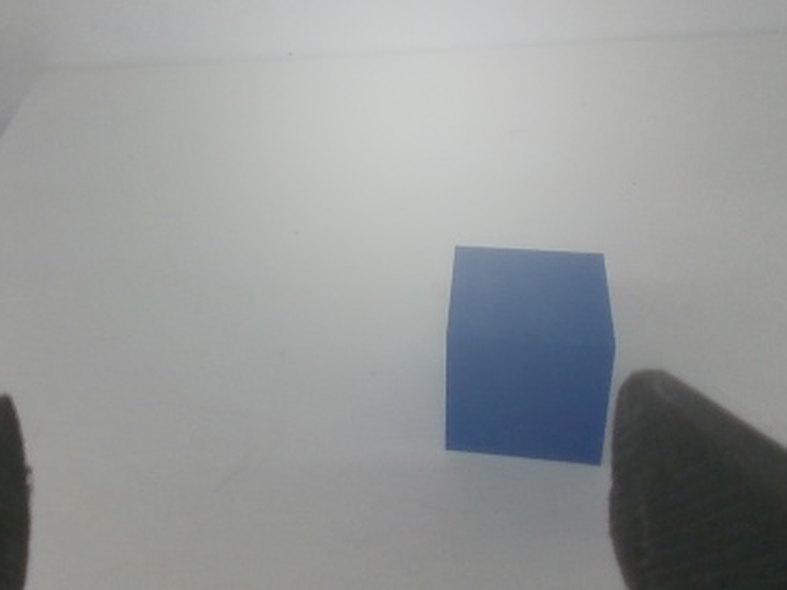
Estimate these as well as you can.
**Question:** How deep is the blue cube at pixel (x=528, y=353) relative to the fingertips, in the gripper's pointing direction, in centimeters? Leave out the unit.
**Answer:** 16.6

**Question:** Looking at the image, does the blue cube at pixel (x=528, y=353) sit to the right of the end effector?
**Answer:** Yes.

